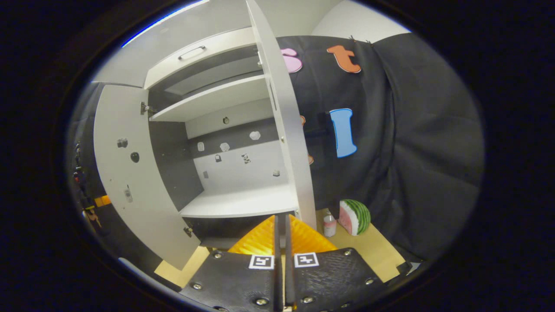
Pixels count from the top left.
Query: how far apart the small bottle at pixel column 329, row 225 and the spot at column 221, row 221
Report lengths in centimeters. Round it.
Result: Approximately 48 cm.
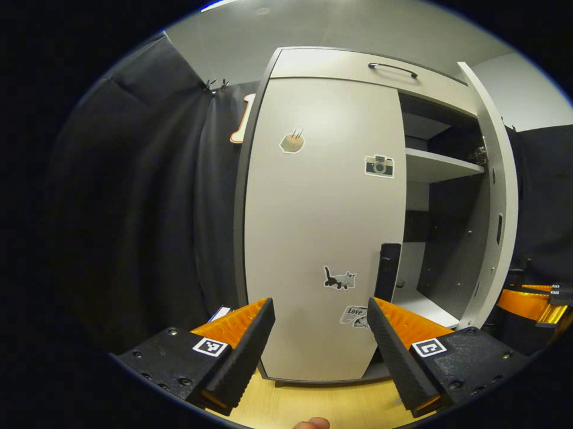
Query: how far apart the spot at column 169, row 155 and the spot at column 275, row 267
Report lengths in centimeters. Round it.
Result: Approximately 64 cm.
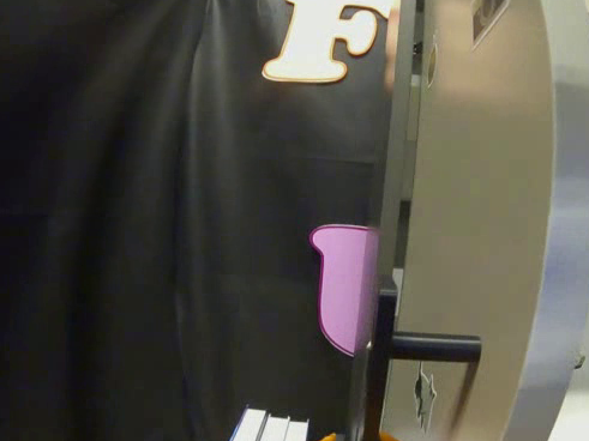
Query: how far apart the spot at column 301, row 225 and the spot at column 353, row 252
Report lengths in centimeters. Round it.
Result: Approximately 12 cm.
